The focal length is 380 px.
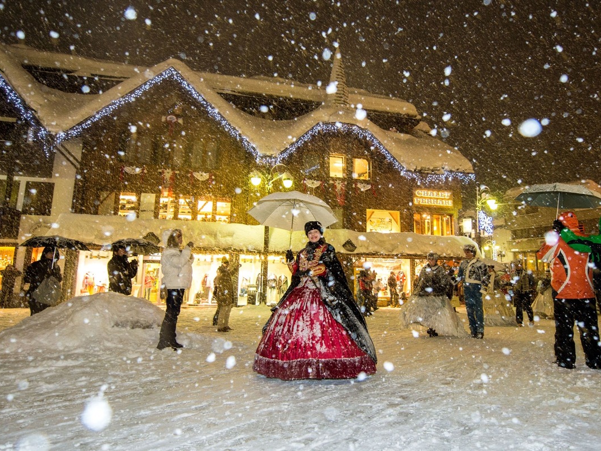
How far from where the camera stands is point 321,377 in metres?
4.04

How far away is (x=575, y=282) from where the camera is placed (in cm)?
482

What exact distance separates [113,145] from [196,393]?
17.7 meters

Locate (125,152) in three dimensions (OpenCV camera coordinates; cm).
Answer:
(-841, -350, 1858)

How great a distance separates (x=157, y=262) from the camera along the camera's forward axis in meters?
18.1

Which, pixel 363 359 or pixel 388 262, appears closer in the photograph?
pixel 363 359

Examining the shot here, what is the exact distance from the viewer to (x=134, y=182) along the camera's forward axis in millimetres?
18422

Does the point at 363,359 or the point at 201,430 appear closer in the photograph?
the point at 201,430

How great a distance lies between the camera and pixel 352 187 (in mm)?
20941

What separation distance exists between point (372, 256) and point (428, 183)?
6179 mm

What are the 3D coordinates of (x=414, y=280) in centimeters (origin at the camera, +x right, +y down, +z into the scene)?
(602, 292, 2025)

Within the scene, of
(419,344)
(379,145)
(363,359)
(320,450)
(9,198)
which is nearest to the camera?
(320,450)

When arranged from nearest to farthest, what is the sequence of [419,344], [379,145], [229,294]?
[419,344], [229,294], [379,145]

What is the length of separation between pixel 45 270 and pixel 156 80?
44.2ft

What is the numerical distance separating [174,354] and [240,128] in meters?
15.0

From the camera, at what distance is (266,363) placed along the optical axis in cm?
418

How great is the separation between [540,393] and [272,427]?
2562 mm

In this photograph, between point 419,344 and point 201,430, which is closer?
point 201,430

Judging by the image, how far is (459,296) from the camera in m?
22.2

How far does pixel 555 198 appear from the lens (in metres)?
6.53

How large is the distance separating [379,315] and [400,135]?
43.2ft

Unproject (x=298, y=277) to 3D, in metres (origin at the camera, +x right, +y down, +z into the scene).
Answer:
(-0.03, 0.63, 4.65)

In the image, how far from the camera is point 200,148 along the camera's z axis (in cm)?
1953
